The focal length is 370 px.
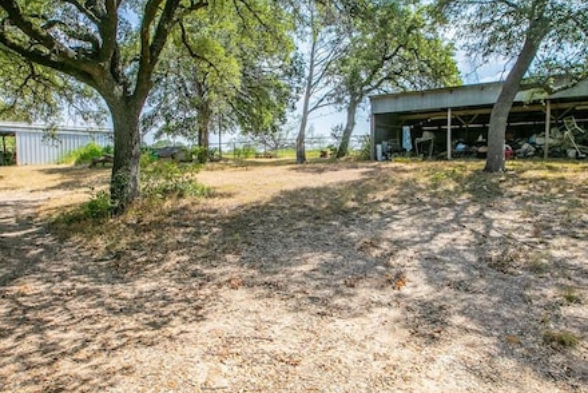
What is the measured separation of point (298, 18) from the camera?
22.4 feet

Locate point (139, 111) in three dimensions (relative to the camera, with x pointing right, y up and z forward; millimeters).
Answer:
(-2743, 1525, 6531)

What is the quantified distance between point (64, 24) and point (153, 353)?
634cm

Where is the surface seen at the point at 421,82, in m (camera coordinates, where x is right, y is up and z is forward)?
(6.65, 5.98, 18.79)

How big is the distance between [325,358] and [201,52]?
1063 cm

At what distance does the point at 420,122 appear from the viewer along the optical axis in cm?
1816

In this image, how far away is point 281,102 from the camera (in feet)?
65.2

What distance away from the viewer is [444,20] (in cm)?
882

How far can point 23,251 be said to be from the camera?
4.93 metres

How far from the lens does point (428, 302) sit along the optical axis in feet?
10.6

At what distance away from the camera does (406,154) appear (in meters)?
16.8

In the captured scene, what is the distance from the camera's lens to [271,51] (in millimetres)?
8587

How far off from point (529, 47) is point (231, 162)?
45.7 ft

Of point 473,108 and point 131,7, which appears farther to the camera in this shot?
point 473,108

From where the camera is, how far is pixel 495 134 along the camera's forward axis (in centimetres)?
911

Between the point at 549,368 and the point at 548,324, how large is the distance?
59 cm

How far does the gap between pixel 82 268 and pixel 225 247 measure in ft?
5.39

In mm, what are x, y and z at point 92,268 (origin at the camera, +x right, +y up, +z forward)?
(-2326, -816, 4364)

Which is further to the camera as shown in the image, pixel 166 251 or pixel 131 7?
pixel 131 7

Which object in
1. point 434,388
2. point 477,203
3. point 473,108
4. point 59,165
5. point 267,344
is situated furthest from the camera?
point 59,165

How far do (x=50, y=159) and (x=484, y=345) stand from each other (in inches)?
1057

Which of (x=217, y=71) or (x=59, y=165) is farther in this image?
(x=59, y=165)

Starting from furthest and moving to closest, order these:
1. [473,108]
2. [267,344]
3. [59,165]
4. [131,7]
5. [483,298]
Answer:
[59,165] → [473,108] → [131,7] → [483,298] → [267,344]
